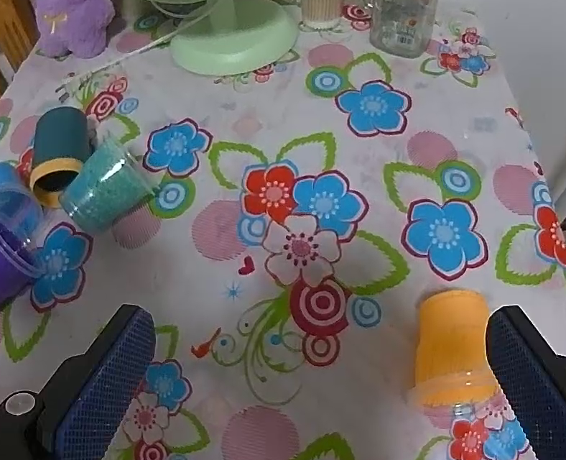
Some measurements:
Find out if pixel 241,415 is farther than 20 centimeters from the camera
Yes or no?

Yes

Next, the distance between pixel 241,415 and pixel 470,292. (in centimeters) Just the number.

19.6

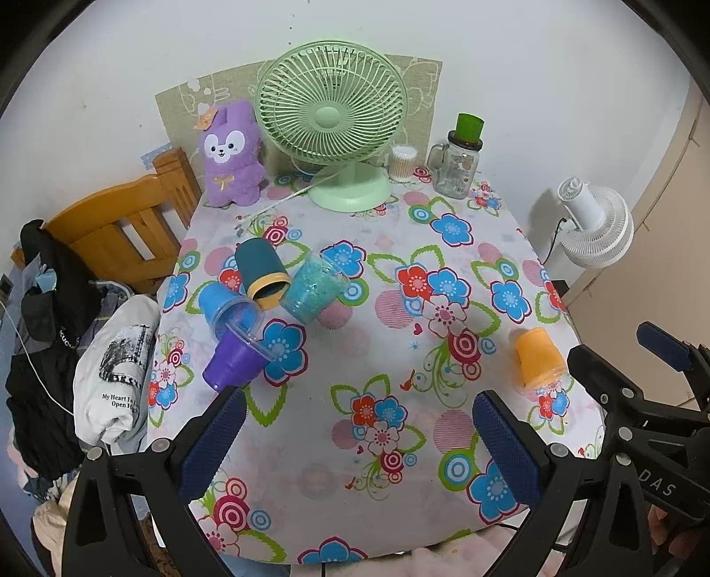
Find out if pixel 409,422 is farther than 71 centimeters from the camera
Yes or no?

No

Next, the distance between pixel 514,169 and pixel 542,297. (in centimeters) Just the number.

45.8

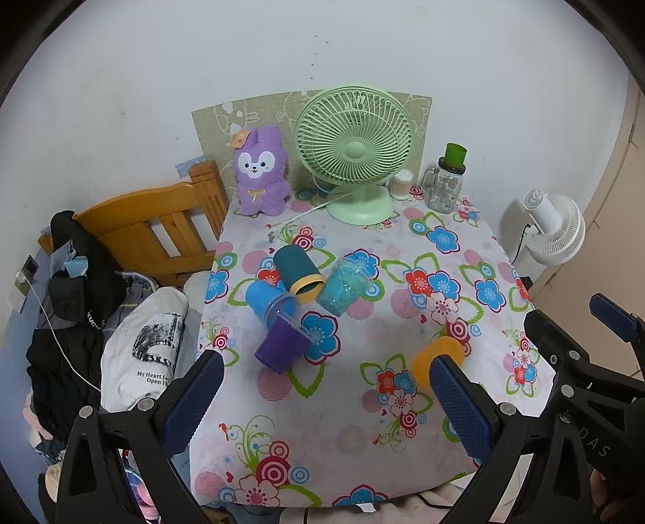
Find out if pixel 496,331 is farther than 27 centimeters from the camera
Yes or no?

Yes

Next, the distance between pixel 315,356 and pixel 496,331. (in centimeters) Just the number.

35.5

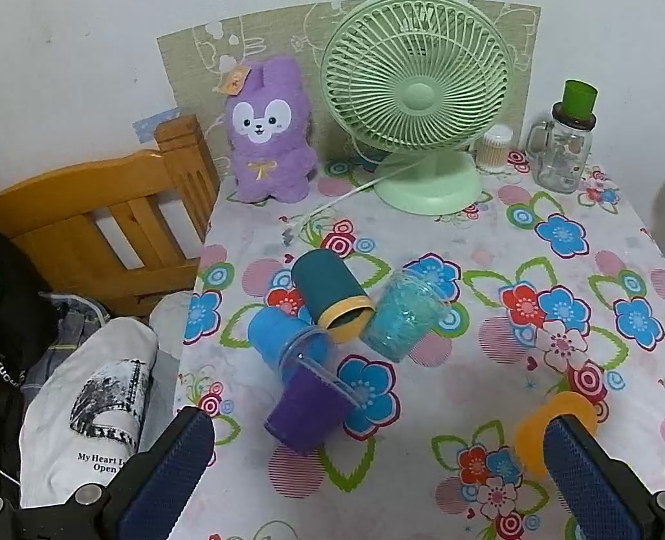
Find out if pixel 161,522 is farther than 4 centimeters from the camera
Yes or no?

Yes

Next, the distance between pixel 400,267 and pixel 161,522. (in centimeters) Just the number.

46.8

